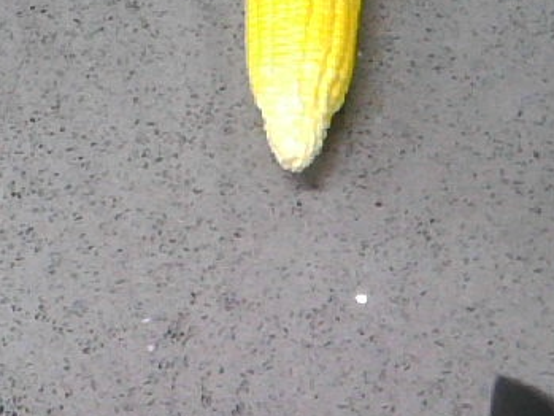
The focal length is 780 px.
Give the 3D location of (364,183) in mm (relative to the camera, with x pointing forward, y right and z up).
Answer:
(307, 34, 9)

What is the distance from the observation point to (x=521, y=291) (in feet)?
0.925

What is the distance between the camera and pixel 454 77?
33.7 centimetres

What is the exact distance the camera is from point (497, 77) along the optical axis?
1.108 feet

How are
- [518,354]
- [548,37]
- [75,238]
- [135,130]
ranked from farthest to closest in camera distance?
[548,37] > [135,130] > [75,238] > [518,354]

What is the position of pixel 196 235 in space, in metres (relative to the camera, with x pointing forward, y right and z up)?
(0.292, -0.030, -0.010)

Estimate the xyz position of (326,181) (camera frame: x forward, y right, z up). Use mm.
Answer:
(307, 19, 10)

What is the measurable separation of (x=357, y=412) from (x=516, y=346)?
60 mm

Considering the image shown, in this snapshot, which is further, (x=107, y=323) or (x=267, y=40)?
(x=267, y=40)

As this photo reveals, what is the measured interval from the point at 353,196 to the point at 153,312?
0.089 metres

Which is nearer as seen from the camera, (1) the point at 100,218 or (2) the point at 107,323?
(2) the point at 107,323

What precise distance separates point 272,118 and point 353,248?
0.186 feet

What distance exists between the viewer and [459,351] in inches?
10.57

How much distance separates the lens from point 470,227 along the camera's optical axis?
29.6cm

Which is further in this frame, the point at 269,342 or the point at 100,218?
the point at 100,218

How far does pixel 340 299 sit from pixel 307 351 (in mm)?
24

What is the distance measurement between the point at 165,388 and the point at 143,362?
12mm

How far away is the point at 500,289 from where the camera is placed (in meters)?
0.282

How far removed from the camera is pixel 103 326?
0.889ft

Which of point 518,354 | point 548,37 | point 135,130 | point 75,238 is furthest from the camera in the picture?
point 548,37

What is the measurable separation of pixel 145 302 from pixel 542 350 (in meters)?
0.138

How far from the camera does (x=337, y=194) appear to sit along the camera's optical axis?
11.96 inches

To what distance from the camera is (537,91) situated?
0.333m
